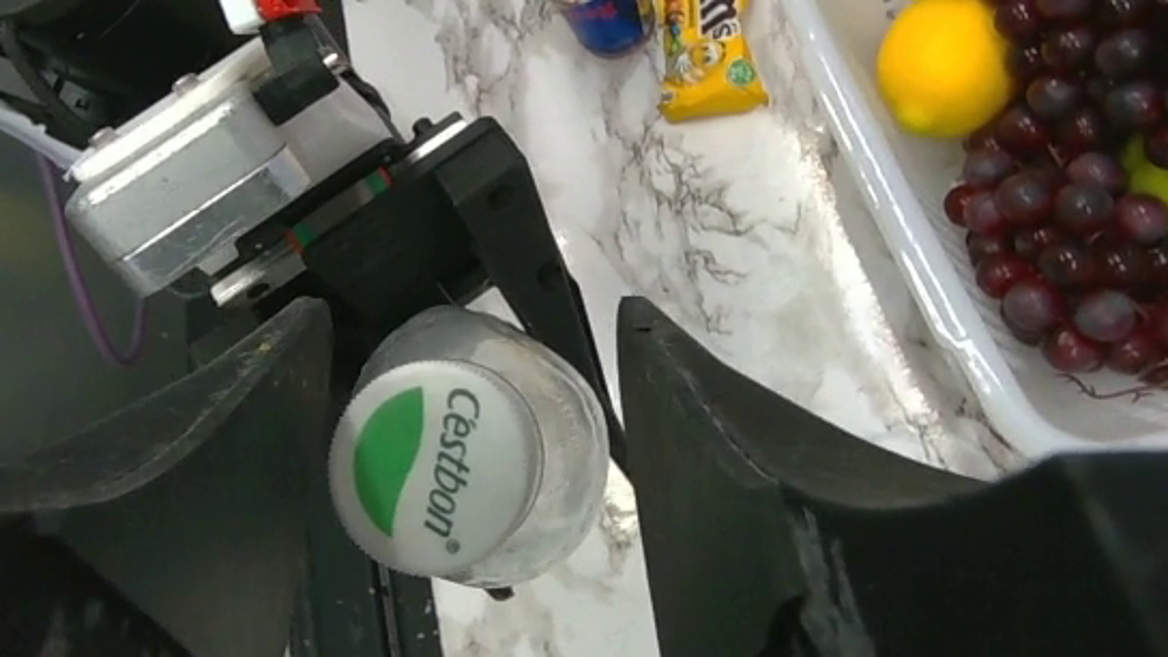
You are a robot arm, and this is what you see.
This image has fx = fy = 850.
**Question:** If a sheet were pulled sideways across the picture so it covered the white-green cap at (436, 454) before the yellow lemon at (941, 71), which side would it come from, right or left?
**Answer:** left

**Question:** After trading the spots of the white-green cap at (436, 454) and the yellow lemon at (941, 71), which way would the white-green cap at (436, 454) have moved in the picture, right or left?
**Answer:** right

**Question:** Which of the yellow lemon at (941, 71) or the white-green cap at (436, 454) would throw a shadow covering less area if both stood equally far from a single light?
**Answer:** the white-green cap

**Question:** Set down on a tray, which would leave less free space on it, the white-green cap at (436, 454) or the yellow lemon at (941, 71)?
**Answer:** the yellow lemon

